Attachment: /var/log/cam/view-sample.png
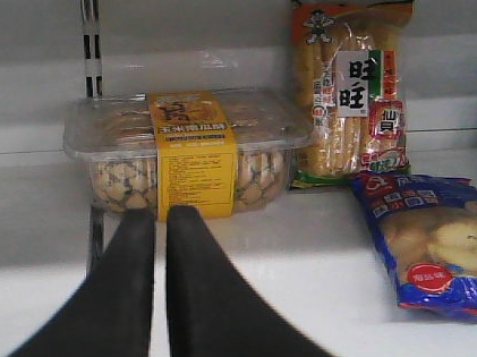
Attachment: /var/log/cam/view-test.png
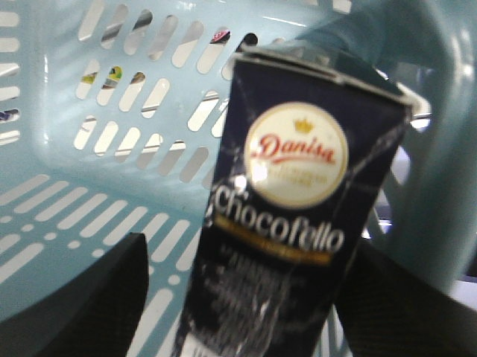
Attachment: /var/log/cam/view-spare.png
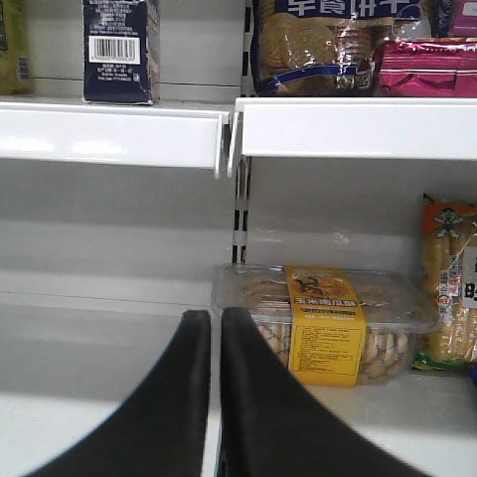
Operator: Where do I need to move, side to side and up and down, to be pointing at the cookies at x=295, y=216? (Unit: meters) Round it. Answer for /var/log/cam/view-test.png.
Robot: Right 0.01 meters / up 0.03 meters.
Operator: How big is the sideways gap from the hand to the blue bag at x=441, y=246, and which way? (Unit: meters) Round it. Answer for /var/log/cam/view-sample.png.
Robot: Right 0.22 meters.
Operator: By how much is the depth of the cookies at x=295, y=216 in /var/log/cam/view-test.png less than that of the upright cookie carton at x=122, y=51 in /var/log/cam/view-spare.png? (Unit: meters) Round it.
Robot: 0.22 meters.
